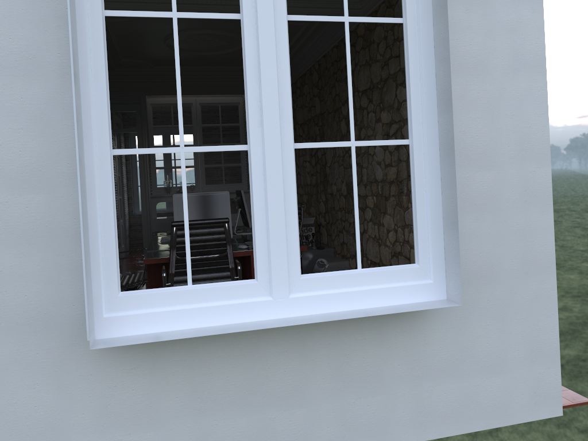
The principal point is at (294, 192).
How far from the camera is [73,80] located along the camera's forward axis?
194cm

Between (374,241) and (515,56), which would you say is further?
(374,241)

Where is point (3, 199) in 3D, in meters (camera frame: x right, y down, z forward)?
(-1.14, 0.03, 2.00)

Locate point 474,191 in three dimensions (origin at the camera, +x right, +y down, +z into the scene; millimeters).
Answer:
(880, -3, 2486)

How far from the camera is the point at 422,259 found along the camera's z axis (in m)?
2.29

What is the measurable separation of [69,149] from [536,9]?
2.31 m

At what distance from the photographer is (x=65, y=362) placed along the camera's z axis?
2.05 m

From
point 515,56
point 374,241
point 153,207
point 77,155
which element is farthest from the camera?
point 153,207

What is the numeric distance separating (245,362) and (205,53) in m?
5.06

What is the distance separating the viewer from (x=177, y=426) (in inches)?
85.0

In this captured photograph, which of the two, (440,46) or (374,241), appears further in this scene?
(374,241)

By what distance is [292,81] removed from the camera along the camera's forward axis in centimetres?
761

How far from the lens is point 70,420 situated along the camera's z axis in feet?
6.75

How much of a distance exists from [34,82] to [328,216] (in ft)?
15.0

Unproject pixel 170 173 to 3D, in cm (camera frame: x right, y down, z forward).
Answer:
(-190, -28, 784)

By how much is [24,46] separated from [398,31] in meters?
2.96

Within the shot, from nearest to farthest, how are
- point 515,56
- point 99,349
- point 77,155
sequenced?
point 77,155 → point 99,349 → point 515,56

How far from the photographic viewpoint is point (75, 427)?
2.06 metres

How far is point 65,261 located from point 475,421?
204cm

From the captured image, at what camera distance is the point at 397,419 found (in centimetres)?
239

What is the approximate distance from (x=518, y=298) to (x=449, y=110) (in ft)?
3.45

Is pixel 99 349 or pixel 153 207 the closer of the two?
pixel 99 349

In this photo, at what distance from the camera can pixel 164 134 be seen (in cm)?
782
